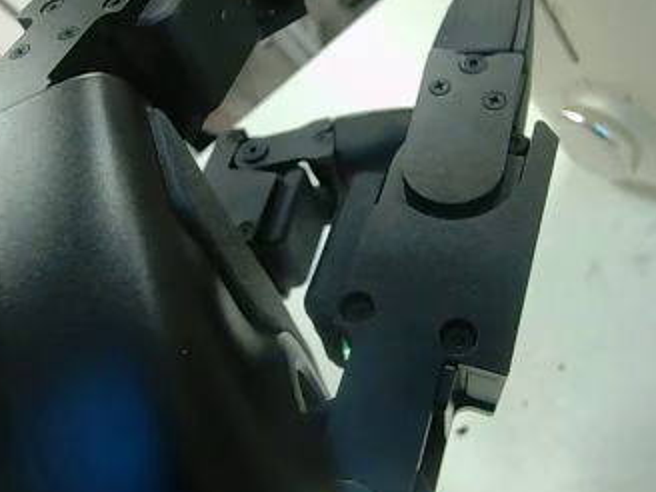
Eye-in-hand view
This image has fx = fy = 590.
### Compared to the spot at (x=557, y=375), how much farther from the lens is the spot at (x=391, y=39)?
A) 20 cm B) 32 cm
B

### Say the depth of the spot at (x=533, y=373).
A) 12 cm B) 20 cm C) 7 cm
B

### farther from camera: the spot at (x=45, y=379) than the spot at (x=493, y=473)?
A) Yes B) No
B

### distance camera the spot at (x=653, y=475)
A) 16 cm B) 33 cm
A

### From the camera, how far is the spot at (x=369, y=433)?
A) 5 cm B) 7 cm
B

